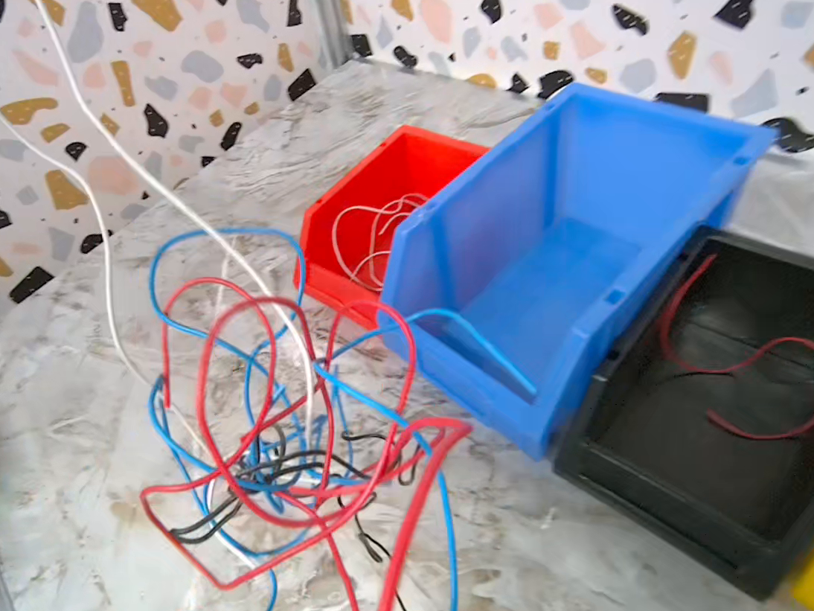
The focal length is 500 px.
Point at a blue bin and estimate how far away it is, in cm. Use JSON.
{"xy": [542, 245], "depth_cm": 46.5}
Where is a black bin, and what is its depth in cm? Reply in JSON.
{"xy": [735, 497], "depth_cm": 30.9}
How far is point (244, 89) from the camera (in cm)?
76.6
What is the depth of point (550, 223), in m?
0.47
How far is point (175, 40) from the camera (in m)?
0.67
